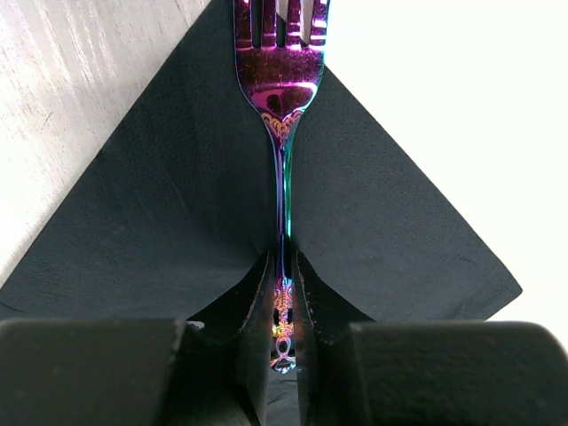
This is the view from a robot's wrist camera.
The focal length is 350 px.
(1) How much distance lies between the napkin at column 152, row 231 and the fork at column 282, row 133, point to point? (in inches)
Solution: 2.5 inches
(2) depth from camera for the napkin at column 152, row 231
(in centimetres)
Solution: 13.3 centimetres
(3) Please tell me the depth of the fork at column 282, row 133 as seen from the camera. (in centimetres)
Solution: 11.5 centimetres
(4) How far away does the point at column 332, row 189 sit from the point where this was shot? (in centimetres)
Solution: 13.4 centimetres
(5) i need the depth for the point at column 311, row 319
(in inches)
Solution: 3.1 inches
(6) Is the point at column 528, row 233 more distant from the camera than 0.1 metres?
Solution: Yes
